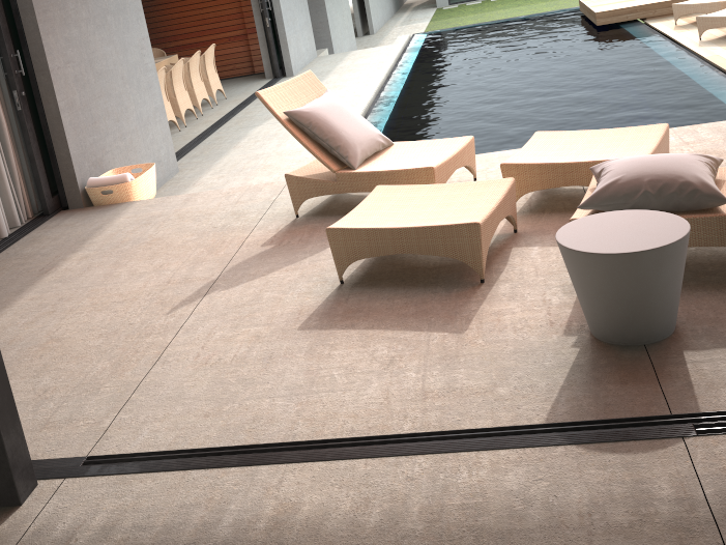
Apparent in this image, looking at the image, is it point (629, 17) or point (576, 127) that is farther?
point (629, 17)

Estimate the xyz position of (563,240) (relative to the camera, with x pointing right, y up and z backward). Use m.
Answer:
(0.74, 0.12, -3.46)

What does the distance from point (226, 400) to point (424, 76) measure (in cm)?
946

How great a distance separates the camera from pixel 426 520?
265cm

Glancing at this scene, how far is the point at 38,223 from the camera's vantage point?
22.1ft

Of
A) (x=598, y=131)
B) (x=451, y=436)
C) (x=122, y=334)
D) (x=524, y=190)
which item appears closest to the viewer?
(x=451, y=436)

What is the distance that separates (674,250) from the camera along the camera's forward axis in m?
3.29

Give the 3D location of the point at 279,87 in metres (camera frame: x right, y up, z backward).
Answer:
(-0.54, 1.18, -5.76)

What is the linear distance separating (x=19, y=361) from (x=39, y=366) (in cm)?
17

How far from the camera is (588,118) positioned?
27.3 ft

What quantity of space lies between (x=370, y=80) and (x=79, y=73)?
6280 mm

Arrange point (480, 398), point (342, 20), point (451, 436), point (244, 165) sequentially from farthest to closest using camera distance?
1. point (342, 20)
2. point (244, 165)
3. point (480, 398)
4. point (451, 436)

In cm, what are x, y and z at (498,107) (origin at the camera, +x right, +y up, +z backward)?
(142, 172, -951)

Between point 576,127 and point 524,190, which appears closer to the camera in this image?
point 524,190

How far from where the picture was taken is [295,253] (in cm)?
511

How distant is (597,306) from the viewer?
344 centimetres

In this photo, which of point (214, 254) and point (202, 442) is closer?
point (202, 442)

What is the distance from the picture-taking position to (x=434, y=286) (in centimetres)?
431

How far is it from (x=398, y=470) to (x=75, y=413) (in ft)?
4.83

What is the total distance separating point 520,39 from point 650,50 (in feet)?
10.8

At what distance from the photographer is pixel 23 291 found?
5.29 meters

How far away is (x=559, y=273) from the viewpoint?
13.8ft

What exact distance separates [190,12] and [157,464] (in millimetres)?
17322
